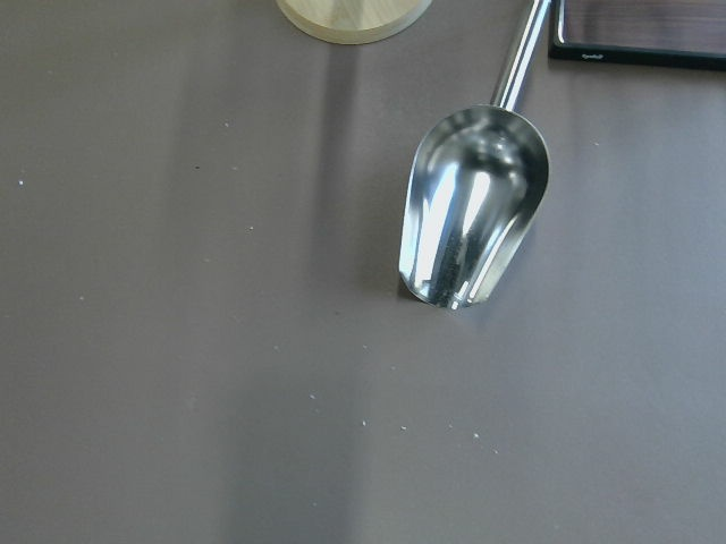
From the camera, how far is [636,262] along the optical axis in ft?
1.31

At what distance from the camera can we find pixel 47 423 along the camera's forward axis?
0.40m

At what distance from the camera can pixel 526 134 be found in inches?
14.89

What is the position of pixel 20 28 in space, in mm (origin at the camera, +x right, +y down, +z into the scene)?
(-309, -218, 469)

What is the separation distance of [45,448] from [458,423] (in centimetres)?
30.8

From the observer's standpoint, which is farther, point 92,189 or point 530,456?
point 92,189

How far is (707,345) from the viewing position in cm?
38.4

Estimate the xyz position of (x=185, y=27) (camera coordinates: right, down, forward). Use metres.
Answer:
(-0.157, -0.214, 0.461)

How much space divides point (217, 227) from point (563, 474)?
319mm

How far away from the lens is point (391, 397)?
38.8 cm

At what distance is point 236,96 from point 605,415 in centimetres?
38.4

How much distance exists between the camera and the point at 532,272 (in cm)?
40.2

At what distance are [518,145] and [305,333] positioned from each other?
0.694 ft

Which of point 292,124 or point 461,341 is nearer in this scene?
point 461,341

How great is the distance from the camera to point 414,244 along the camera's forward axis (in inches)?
15.18

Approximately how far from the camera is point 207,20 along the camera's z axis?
0.46m

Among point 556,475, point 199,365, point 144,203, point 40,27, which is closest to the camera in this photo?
point 556,475

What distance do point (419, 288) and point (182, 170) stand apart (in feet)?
0.72

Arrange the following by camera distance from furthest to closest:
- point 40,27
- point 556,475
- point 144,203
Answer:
1. point 40,27
2. point 144,203
3. point 556,475

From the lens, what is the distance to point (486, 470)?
1.227ft

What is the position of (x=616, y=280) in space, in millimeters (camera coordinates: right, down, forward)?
(191, 8, 397)

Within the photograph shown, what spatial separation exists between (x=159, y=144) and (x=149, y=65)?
0.08 meters

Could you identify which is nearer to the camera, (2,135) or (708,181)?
(708,181)
